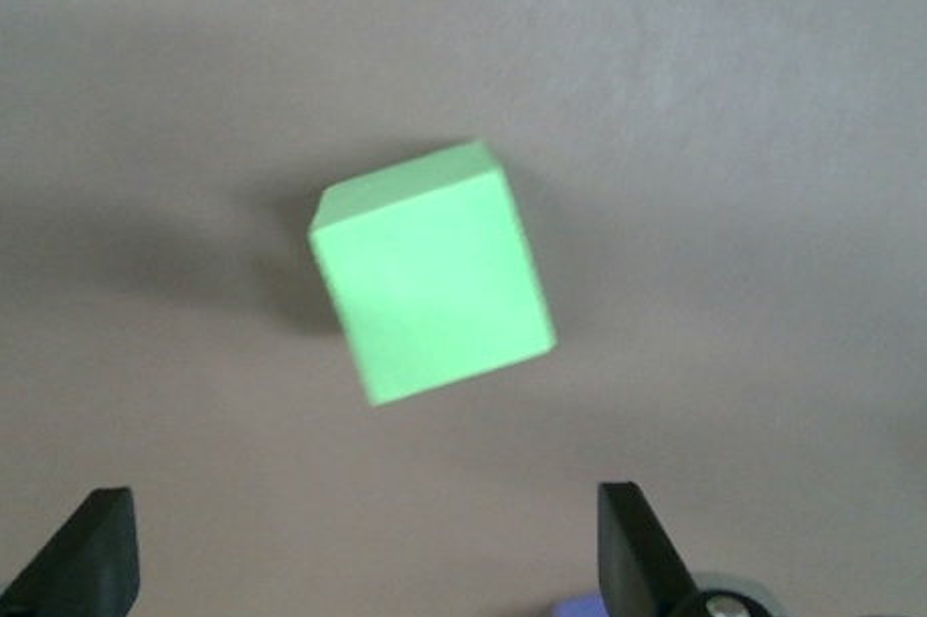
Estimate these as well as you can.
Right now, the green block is 79 mm from the gripper tips.
